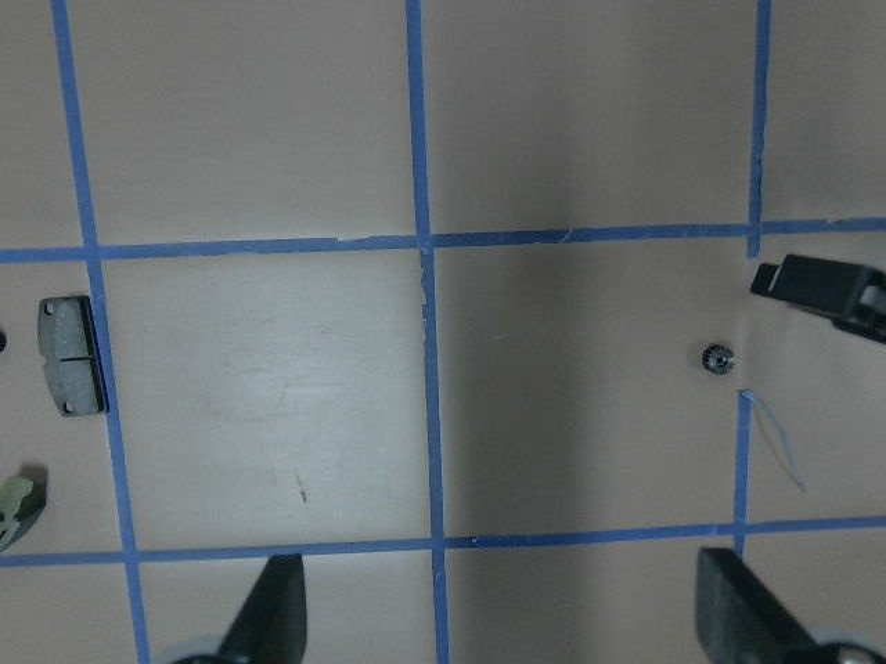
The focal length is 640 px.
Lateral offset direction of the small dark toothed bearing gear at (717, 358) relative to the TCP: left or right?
My answer: right.
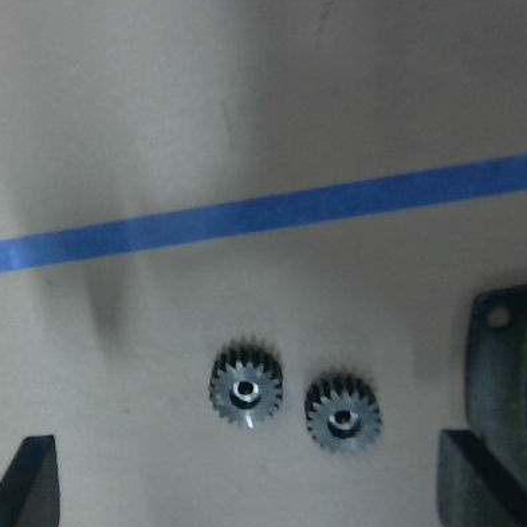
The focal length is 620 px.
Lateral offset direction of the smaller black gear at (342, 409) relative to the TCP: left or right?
My answer: right.
